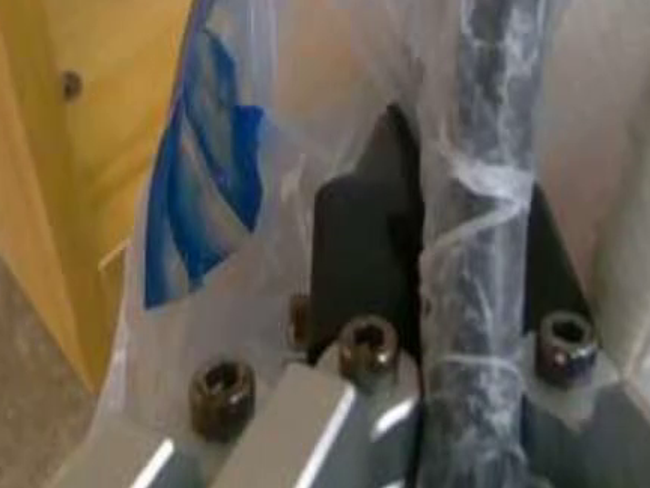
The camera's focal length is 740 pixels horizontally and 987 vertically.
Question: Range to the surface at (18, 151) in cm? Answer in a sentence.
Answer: The range from the camera to the surface at (18, 151) is 26.3 cm.

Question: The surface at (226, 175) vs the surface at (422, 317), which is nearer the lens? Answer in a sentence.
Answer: Comparing how far the surface at (226, 175) and the surface at (422, 317) are from the camera, the nearer is the surface at (422, 317).

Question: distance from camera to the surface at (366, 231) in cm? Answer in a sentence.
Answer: The distance between the lens and the surface at (366, 231) is 11.7 cm.

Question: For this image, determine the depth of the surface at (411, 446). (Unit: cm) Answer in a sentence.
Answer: The z-distance from the camera to the surface at (411, 446) is 10.2 cm.

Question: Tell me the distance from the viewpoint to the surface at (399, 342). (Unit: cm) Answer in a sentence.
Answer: From the viewpoint of this photo, the surface at (399, 342) is 10.5 cm away.

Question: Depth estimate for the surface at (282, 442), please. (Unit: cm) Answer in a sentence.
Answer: The camera sees the surface at (282, 442) at a depth of 8.7 cm.

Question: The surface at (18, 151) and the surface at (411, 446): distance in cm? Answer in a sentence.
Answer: A string stretched from the surface at (18, 151) to the surface at (411, 446) would measure 20.7 cm.

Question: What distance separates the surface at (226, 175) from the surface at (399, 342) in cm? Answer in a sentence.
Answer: As the crow flies, the surface at (226, 175) to the surface at (399, 342) is 6.7 cm.

